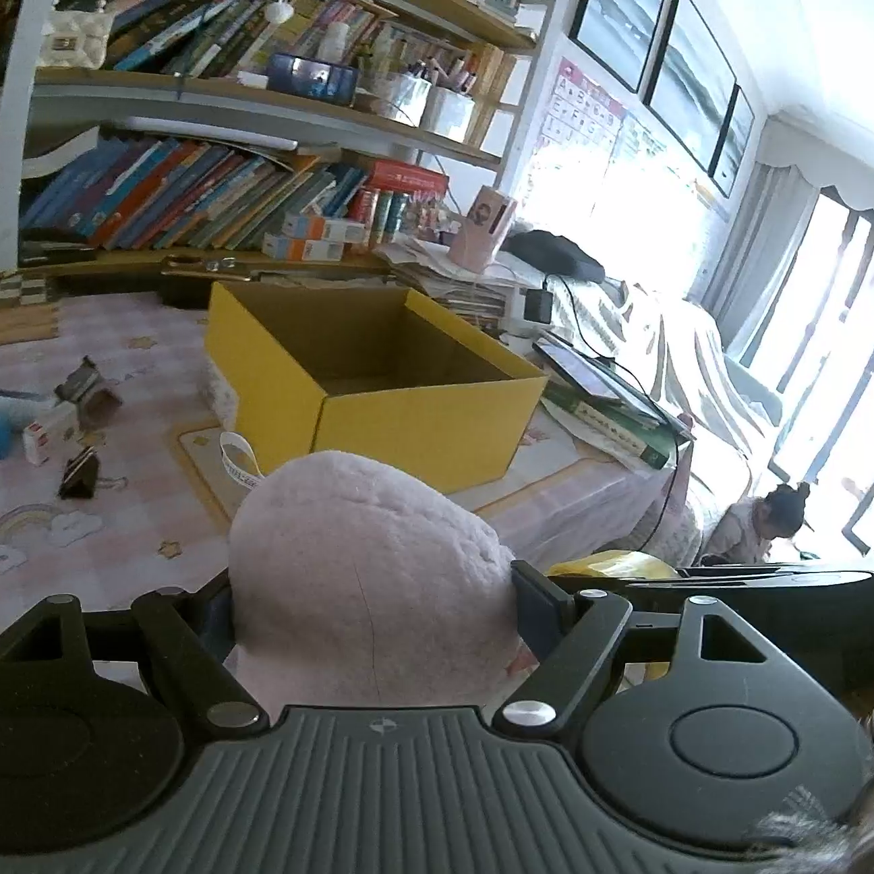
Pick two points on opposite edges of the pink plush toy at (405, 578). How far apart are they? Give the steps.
Actual size ≈ 7.0 cm
Edge pixels: (233, 590), (509, 571)
Apparent size = √((509 - 233)² + (590 - 571)²) = 277 px
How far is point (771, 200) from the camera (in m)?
2.539
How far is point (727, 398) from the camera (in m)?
2.337
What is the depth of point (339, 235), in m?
0.879
